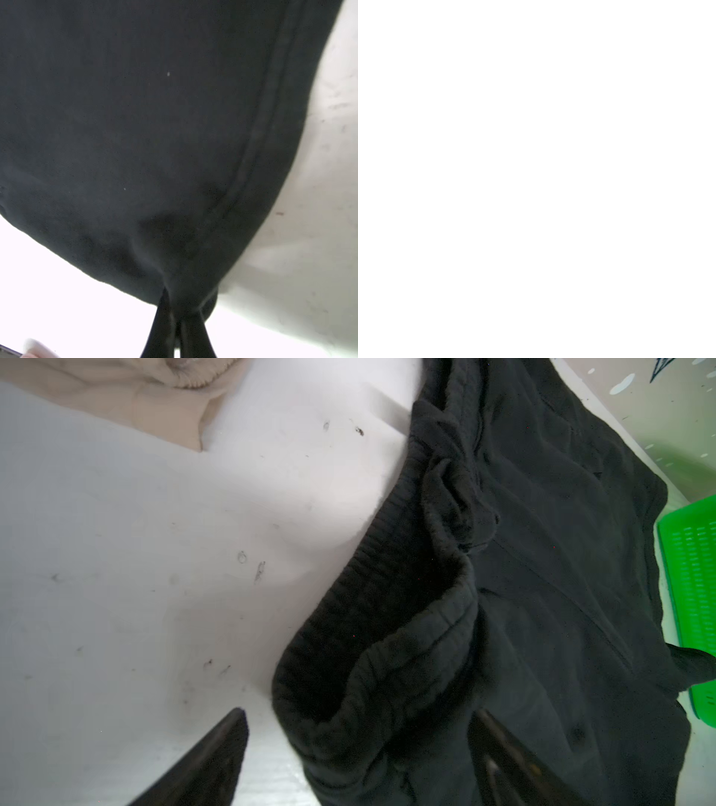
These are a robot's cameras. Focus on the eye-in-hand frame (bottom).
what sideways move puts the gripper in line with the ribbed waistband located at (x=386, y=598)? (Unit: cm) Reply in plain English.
The side-to-side move that centers the gripper on the ribbed waistband located at (x=386, y=598) is 1.9 cm to the right.
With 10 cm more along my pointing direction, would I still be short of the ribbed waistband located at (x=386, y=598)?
nope
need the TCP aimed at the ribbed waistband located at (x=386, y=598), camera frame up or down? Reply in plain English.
For the fingers to point right at the ribbed waistband located at (x=386, y=598), the wrist-cam view says move up.
